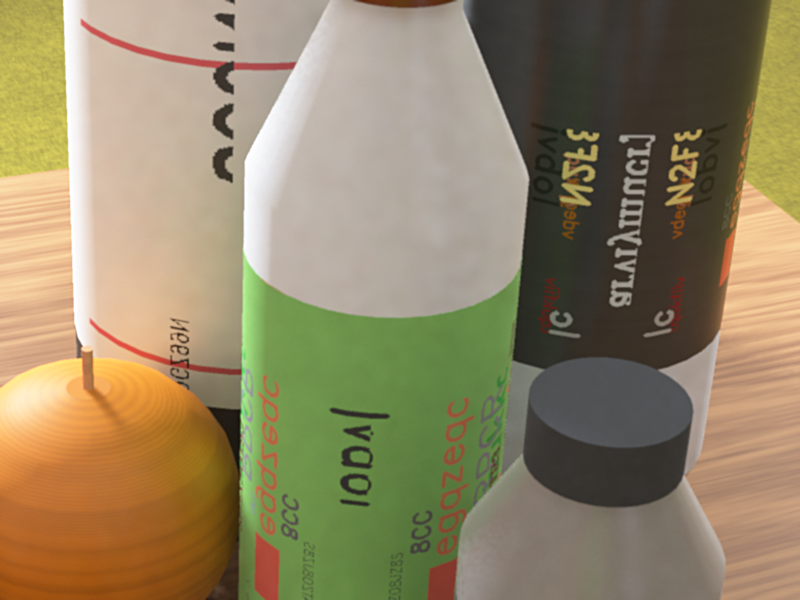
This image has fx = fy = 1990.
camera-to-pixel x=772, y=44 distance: 98 inches
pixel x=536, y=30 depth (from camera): 18 inches
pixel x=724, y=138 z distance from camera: 19 inches
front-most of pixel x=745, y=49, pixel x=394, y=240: Pixel x=394, y=240
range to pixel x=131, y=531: 17 inches
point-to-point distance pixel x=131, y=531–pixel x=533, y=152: 5 inches
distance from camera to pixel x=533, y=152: 19 inches
